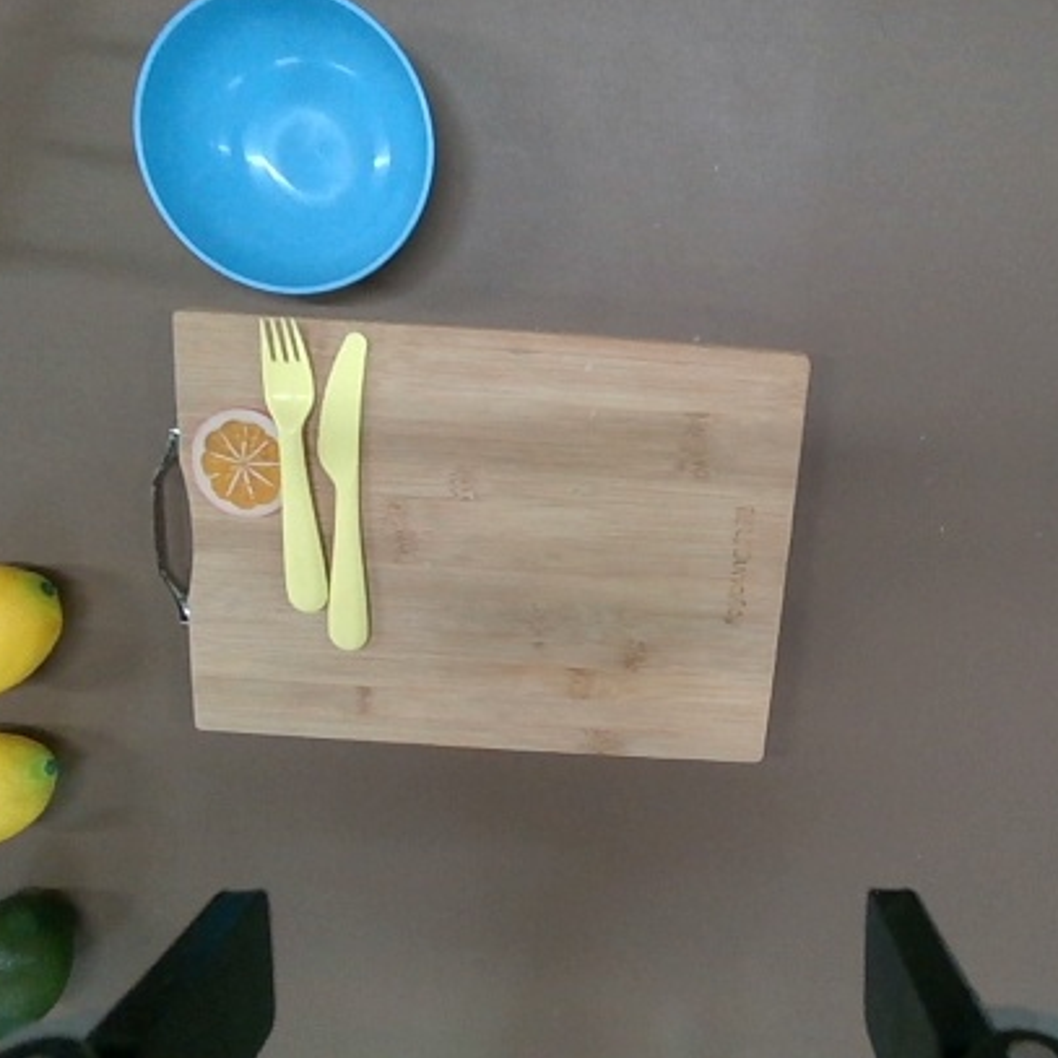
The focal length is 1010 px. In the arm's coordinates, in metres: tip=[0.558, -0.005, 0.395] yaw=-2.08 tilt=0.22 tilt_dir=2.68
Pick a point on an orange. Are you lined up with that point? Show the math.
Orange: at (237, 443)
Where the gripper would land: (606, 425)
Error right in the image ≈ -0.192 m
Error up in the image ≈ -0.004 m
Image right, in the arm's axes = (cos(yaw), sin(yaw)) = (cos(-2.08), sin(-2.08)) = (-0.487, -0.873)
Image up, in the arm's axes = (-sin(yaw), cos(yaw)) = (0.873, -0.487)
Move = error right · image right + error up · image up = -0.192 · (-0.487, -0.873) + (-0.004) · (0.873, -0.487) = (0.090, 0.170) m
Target = tip + move = (0.558, -0.005) + (0.090, 0.170) = (0.648, 0.165) m
Distance to move = √(0.090² + 0.170²) = 0.192 m
Lined up (within 0.02 m)? 0.192 ≥ 0.02, so no
